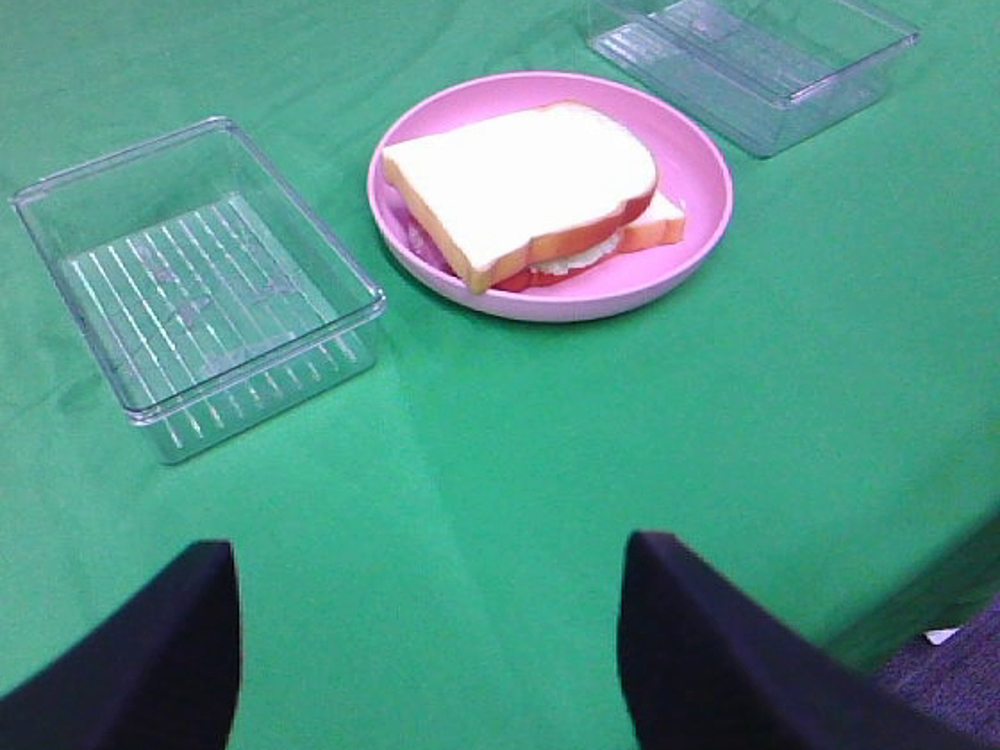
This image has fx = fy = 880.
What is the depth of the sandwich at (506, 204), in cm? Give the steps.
Real span ≈ 13.9 cm
Opposite edges: (420, 228), (656, 164)
Span in pixels = √((656 - 420)² + (228 - 164)²) = 245 px
Depth = focal length × real span / span in pixels = 880 × 13.9 / 245 = 49.9 cm
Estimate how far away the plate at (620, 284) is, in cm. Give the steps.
Real span ≈ 20.6 cm
Opposite edges: (368, 197), (731, 197)
Span in pixels = 731 - 368 = 363 px
Depth = focal length × real span / span in pixels = 880 × 20.6 / 363 = 49.9 cm
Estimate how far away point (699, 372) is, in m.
0.46
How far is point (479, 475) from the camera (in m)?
0.42
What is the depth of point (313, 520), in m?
0.41
